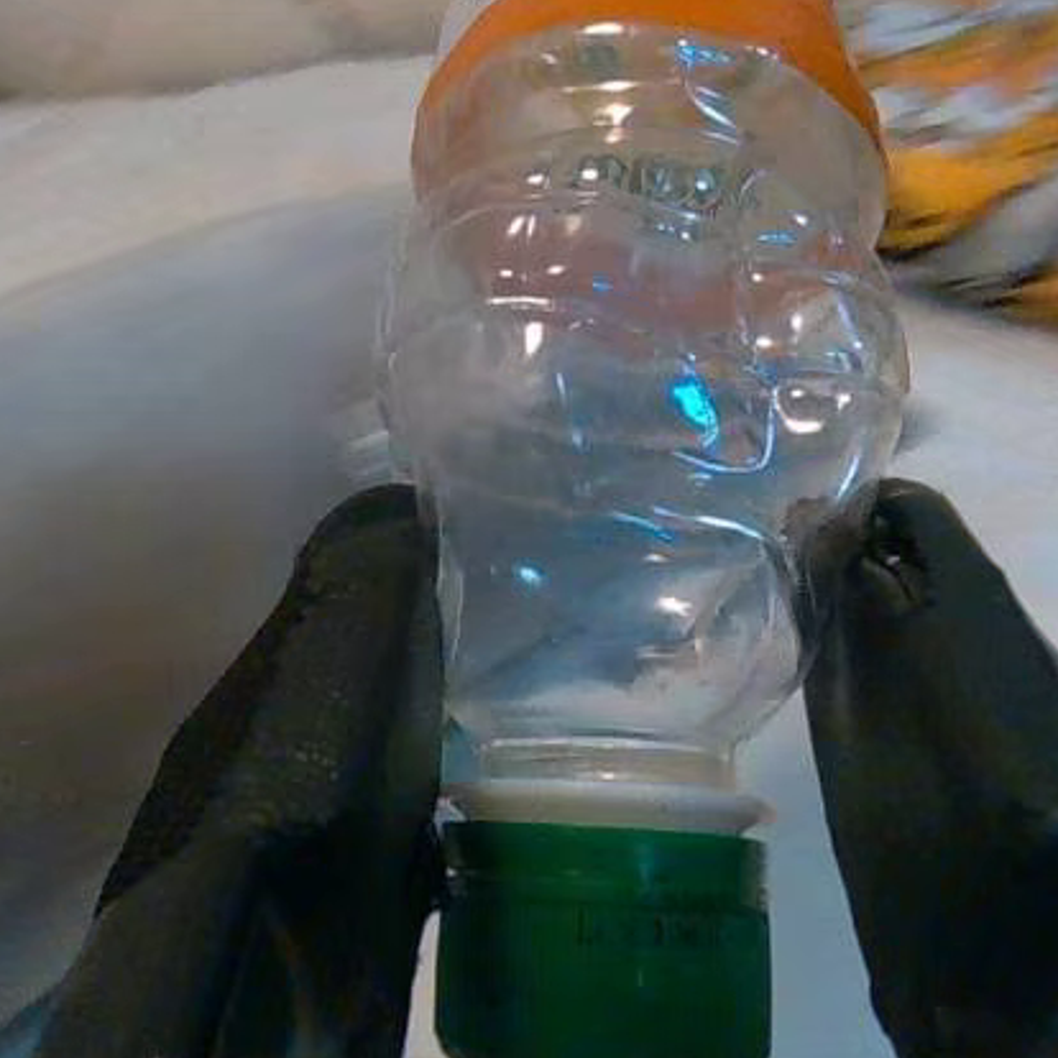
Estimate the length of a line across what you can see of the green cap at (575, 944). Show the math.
Physical size ≈ 2.6 cm
Edges: (438, 944), (770, 944)
Size in the image = 770 - 438 = 332 px
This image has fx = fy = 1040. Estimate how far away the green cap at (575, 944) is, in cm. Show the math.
Distance = focal length × physical size / size in the image = 1040 × 2.6 / 332 = 8.1 cm
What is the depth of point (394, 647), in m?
0.073
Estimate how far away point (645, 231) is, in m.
0.090
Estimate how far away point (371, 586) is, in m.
0.078
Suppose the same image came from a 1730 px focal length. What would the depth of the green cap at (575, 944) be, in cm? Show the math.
Distance = focal length × physical size / size in the image = 1730 × 2.6 / 332 = 13.5 cm
